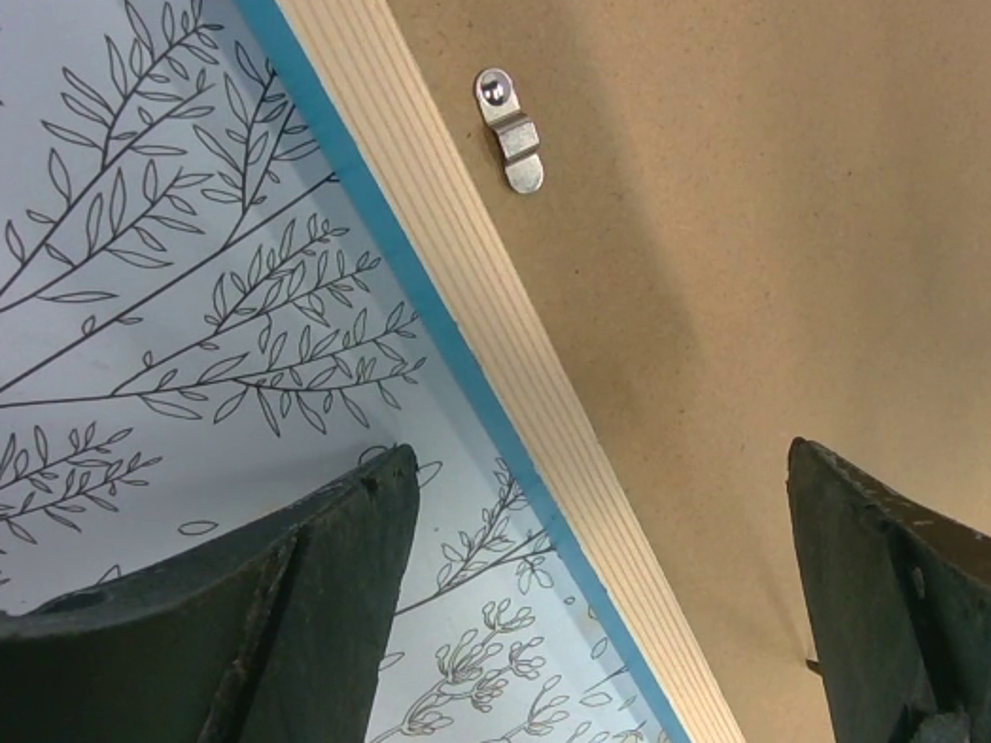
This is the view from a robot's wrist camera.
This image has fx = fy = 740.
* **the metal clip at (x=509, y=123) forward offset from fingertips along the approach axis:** 4 cm
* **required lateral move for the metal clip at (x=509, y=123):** left
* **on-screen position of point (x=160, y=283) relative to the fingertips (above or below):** above
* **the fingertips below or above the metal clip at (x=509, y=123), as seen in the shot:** below
